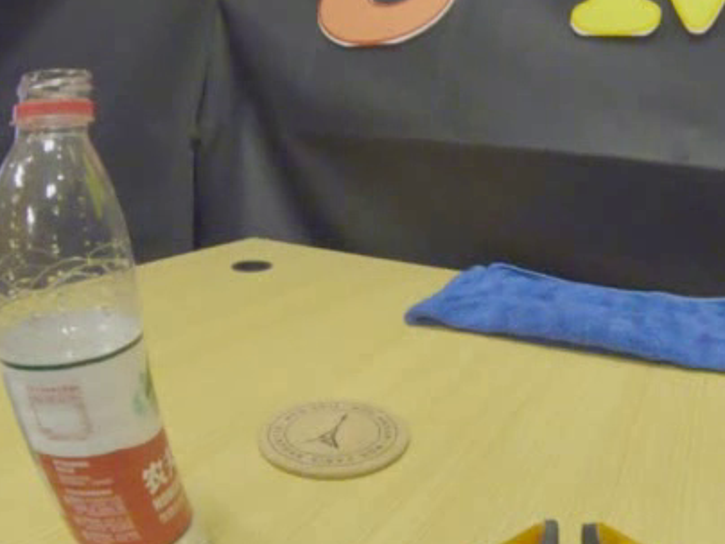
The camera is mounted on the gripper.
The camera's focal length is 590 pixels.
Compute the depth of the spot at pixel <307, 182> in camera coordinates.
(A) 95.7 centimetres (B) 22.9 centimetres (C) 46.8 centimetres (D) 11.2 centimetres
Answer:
(A) 95.7 centimetres
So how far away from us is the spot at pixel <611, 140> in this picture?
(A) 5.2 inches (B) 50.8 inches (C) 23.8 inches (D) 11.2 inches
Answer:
(C) 23.8 inches
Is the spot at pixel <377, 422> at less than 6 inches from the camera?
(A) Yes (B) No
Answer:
(B) No
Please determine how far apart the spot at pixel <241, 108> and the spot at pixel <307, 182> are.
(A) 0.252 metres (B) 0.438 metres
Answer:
(A) 0.252 metres
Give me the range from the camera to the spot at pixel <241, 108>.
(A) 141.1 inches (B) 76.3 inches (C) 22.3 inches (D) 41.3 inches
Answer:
(D) 41.3 inches
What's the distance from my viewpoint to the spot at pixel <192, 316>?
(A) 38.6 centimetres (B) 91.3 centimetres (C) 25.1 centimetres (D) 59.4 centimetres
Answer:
(D) 59.4 centimetres
